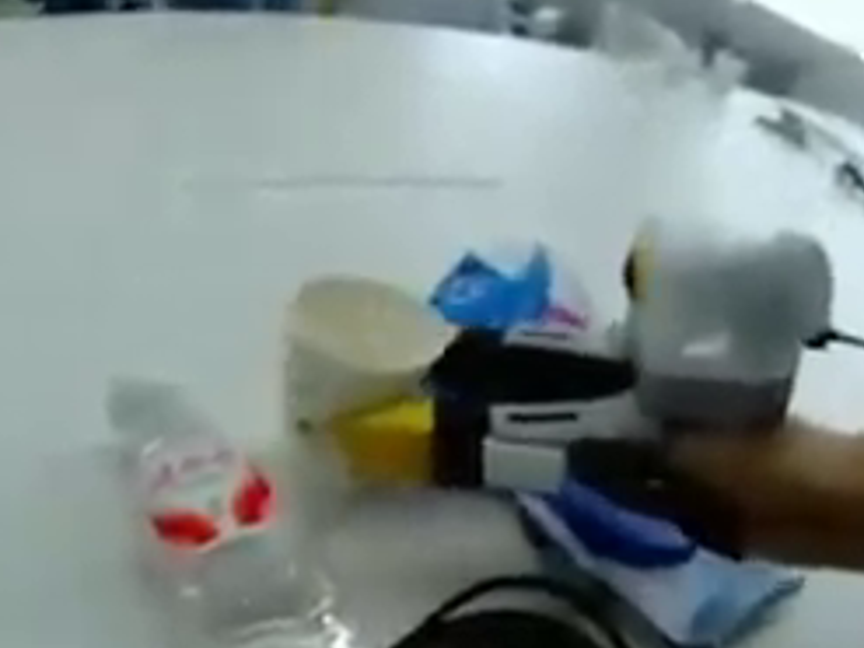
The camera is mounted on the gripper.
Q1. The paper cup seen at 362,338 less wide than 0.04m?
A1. nope

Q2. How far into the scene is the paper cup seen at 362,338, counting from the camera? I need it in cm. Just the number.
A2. 31.0

